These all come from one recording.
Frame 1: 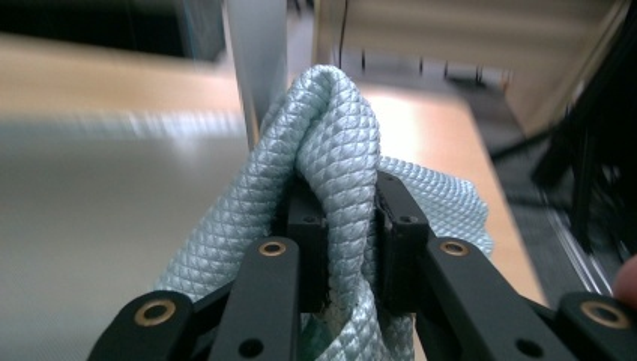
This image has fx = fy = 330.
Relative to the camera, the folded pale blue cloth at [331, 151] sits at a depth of 3in.
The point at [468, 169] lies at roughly 13in from the camera.
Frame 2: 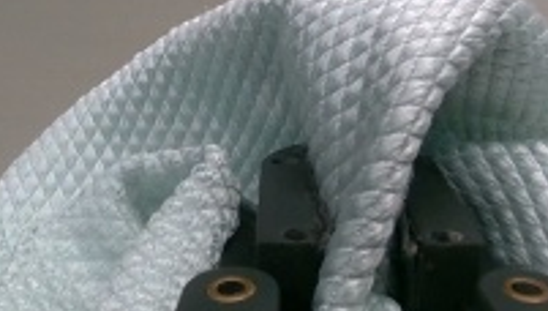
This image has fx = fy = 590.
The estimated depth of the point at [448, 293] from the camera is 3in.
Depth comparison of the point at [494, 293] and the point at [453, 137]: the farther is the point at [453, 137].
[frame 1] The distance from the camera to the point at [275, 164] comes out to 4in.
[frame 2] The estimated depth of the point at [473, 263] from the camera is 3in.
